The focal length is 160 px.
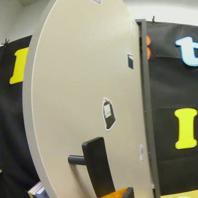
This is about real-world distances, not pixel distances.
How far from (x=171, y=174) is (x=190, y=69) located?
32.50 inches

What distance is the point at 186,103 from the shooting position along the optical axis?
0.87 metres

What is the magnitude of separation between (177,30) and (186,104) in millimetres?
628

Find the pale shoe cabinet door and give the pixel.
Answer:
[82,101]

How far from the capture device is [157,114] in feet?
2.98

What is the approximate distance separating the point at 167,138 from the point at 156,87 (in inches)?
14.97

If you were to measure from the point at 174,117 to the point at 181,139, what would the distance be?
17.0 centimetres

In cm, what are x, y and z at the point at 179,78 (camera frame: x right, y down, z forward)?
(49.6, -16.4, 89.8)

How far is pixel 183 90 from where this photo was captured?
34.79 inches

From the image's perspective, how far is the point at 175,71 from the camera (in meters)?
0.91

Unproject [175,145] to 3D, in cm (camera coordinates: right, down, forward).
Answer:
(46.9, 34.0, 85.7)

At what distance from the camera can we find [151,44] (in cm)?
95.7

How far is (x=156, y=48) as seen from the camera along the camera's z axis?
0.95 m

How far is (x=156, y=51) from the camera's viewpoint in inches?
37.28

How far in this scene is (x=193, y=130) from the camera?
84.0 centimetres
